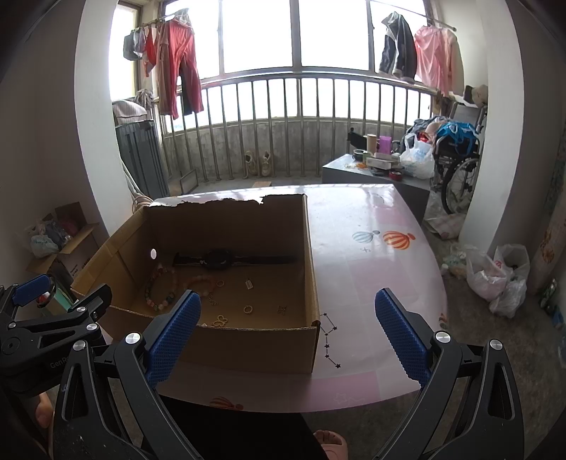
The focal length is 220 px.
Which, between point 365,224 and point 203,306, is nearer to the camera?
point 203,306

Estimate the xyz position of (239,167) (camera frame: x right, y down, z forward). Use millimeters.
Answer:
(-505, -653, 2114)

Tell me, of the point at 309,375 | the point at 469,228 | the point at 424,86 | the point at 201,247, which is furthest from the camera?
the point at 424,86

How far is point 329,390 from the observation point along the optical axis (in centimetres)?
18.8

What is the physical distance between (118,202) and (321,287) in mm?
1234

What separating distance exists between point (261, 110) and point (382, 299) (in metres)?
2.059

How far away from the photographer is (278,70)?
1661 mm

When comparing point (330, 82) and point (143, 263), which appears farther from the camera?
point (330, 82)

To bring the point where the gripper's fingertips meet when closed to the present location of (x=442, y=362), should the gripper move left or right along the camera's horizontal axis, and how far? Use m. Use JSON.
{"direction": "right", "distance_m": 0.050}

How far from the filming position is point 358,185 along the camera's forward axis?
650 millimetres

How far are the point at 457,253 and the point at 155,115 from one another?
289.7cm

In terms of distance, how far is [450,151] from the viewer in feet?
3.454

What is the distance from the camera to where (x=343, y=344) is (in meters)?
0.238

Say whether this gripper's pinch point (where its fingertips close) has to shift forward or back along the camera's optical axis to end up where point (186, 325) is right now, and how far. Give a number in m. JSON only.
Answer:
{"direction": "back", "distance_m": 0.042}

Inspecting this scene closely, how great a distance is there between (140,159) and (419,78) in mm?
2448

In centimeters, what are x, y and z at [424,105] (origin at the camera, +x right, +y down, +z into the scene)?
(133.2, -124.2, 155.7)

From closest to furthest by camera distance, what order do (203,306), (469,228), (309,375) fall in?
(309,375)
(203,306)
(469,228)

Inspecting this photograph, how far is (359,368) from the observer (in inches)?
8.19

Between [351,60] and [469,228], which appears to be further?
[351,60]

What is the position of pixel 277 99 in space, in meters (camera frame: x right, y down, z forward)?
(-0.099, -1.201, 1.711)

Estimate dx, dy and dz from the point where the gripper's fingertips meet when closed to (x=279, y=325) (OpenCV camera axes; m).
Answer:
(-0.014, 0.087, 0.141)

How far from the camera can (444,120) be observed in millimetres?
1106

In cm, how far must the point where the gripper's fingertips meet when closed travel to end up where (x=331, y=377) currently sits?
15.5

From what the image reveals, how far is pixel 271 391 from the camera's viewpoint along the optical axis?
0.625 ft

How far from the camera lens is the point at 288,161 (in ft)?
6.725

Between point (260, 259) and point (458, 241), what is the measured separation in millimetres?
1314

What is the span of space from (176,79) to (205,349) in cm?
176.4
